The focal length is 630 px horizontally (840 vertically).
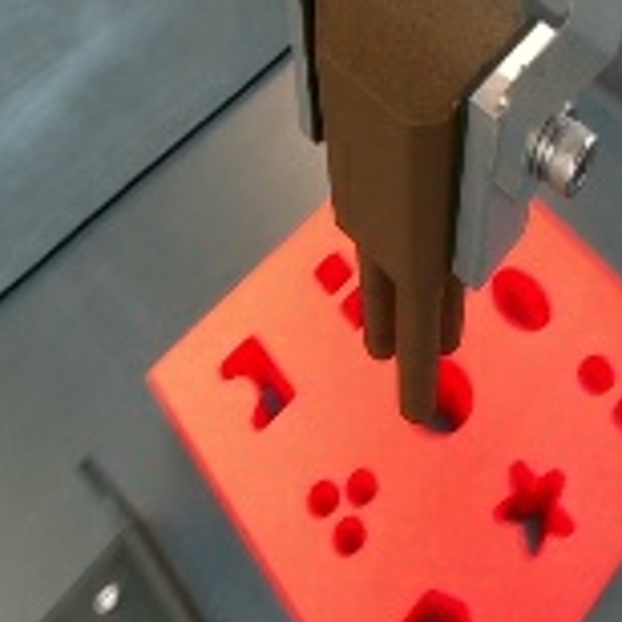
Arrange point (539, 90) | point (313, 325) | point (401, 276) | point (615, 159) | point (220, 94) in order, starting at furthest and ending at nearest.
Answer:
point (220, 94)
point (615, 159)
point (313, 325)
point (401, 276)
point (539, 90)

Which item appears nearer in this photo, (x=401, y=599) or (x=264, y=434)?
(x=401, y=599)

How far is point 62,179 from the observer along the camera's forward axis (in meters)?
0.465

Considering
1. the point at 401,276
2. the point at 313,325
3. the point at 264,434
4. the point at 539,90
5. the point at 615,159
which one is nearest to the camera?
the point at 539,90

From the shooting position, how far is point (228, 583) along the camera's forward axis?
1.175 ft

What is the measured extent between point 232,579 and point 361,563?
0.293 ft

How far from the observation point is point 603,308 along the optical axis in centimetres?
34.4

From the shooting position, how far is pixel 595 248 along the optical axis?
1.369 ft

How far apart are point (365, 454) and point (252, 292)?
10.2 centimetres

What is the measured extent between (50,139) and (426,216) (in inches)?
15.96

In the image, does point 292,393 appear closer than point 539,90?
No

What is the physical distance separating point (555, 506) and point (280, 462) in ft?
0.465

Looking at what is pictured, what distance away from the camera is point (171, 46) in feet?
1.607

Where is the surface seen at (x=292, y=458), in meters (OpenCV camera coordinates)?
(-0.009, 0.058, 0.332)

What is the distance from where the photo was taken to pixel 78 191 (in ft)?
1.538

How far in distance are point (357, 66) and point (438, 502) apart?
231 millimetres

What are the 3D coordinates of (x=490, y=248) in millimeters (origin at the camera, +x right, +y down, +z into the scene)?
(37, -10, 125)

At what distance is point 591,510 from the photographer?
0.984 feet

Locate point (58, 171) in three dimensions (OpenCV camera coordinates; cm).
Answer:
(-17.8, -7.4, 46.4)

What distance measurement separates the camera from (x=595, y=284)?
1.151 feet

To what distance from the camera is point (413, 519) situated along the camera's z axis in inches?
12.22

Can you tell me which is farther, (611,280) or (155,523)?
(155,523)

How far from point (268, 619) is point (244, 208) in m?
0.219
